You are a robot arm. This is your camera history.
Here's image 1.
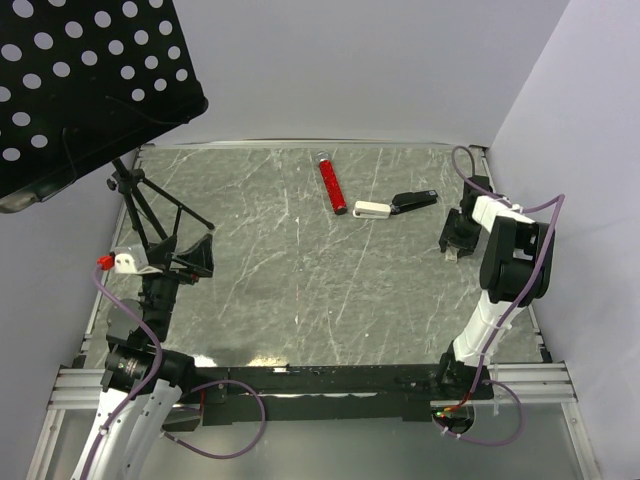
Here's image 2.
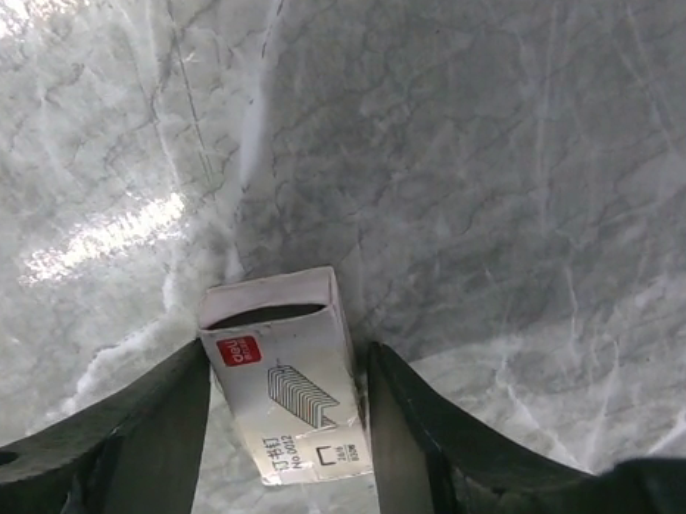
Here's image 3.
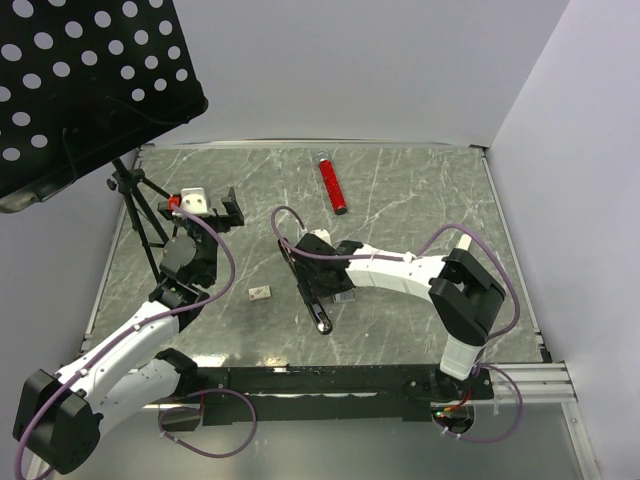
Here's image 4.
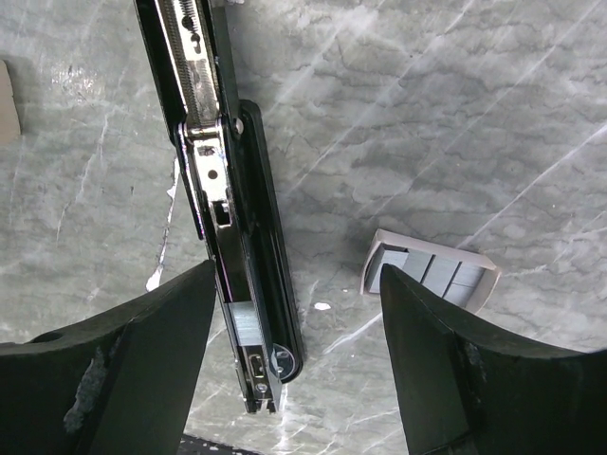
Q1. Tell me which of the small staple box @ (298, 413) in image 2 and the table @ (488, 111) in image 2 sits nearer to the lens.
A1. the table

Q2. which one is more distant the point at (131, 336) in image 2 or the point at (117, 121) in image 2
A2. the point at (131, 336) in image 2

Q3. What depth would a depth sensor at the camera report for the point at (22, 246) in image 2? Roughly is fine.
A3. 131 mm

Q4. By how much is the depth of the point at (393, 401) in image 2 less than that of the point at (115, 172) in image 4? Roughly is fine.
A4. 62 mm

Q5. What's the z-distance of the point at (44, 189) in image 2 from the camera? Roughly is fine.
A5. 123 mm

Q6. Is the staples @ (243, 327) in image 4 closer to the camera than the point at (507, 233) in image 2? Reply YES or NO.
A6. NO

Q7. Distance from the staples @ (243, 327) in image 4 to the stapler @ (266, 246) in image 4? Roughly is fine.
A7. 38 mm

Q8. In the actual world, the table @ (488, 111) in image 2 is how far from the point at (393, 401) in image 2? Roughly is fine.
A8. 59 mm

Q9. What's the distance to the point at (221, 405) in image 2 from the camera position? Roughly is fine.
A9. 160 mm

